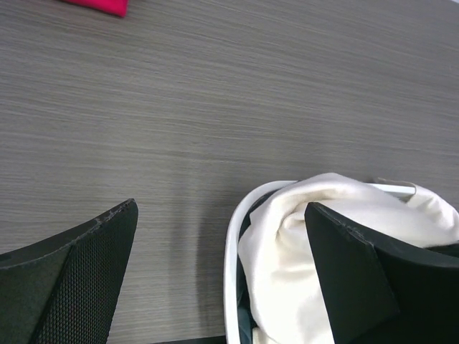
Query: How far is it, along the gripper's heading, from the fingertips to the basket located at [231, 251]?
Result: 39 millimeters.
Query: Left/right offset of the basket located at [231, 251] with respect to the end effector?
Result: 5 millimeters to the right.
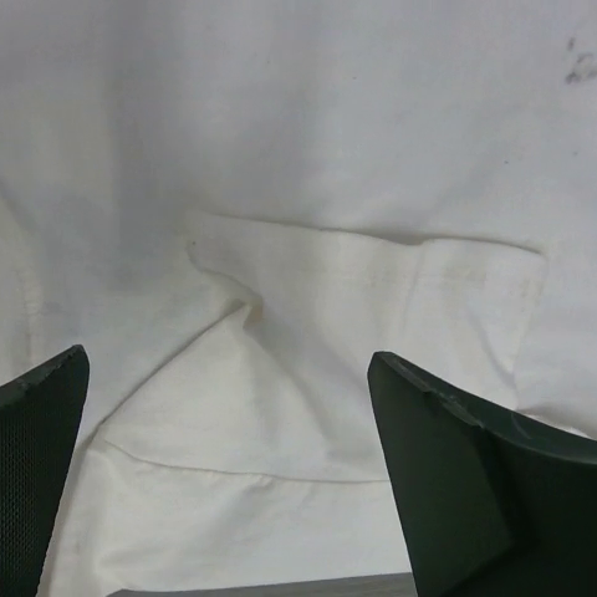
Query: How far is it, along the gripper's heading, from the fingertips to the folded sleeve located at [342, 323]?
Result: 55 millimeters.
Query: Left/right offset of the folded sleeve located at [342, 323] with respect to the end effector?
Result: 50 millimeters to the right.
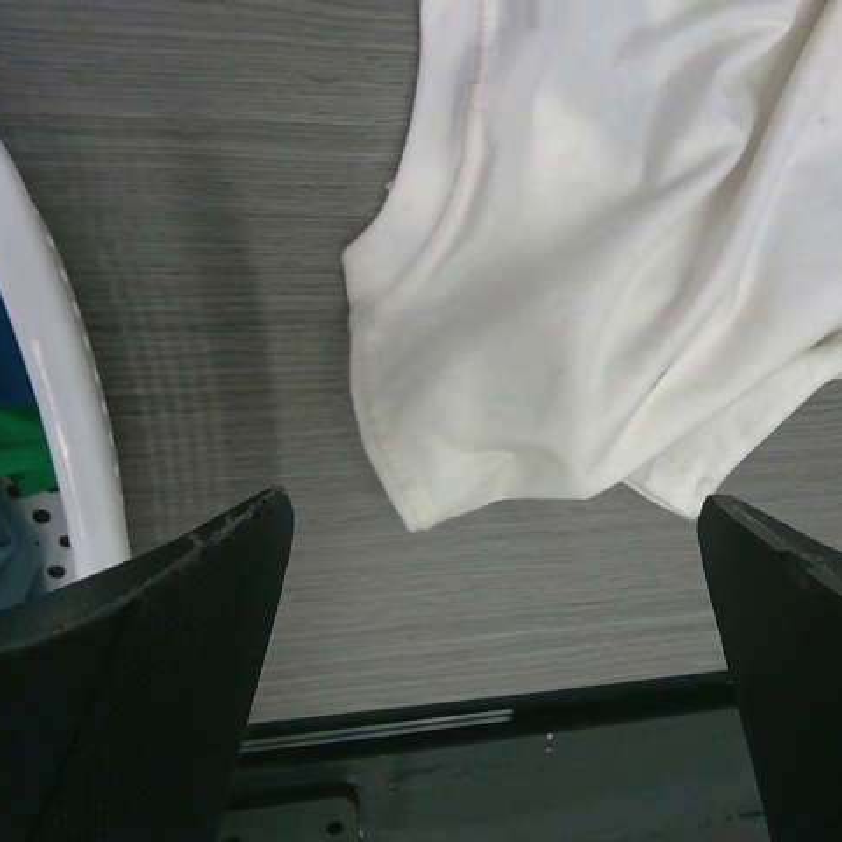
Query: How far is it, along the gripper's heading, from the fingertips to the basket located at [65, 388]?
Result: 30 millimeters.
Query: Left/right offset of the basket located at [65, 388] with respect to the end effector?
Result: 104 millimeters to the left.
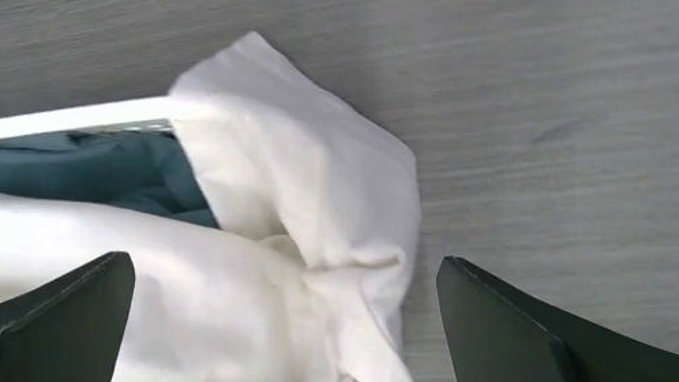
Query: How far is it, along the gripper's heading, from the fingertips to the dusty-blue shirt located at [71, 169]?
Result: 99 millimeters.
Query: Left/right offset of the dusty-blue shirt located at [71, 169] with respect to the end effector?
Result: 105 millimeters to the left.
